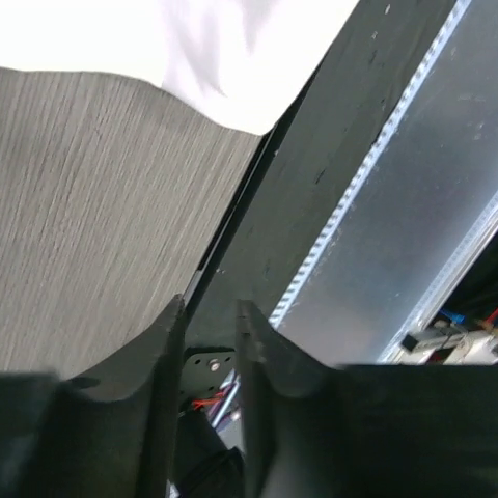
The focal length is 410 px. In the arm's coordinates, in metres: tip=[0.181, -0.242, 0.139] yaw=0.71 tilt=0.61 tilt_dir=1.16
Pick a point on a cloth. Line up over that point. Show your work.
Cloth: at (237, 59)
Going straight down, the gripper lands at: (92, 171)
Gap right in the picture: about 0.088 m
Gap up in the picture: about 0.055 m
Picture right, in the arm's axes = (cos(yaw), sin(yaw)) = (cos(0.71), sin(0.71)) = (0.758, 0.652)
Picture up, in the arm's axes = (-sin(yaw), cos(yaw)) = (-0.652, 0.758)
Move = gap right * picture right + gap up * picture up = 0.088 * (0.758, 0.652) + 0.055 * (-0.652, 0.758) = (0.031, 0.099) m
Goal = tip + move = (0.181, -0.242) + (0.031, 0.099) = (0.212, -0.143) m
Distance to move = sqrt(0.031^2 + 0.099^2) = 0.104 m
Lined up before moving (within 0.02 m)? 0.104 >= 0.02, so no
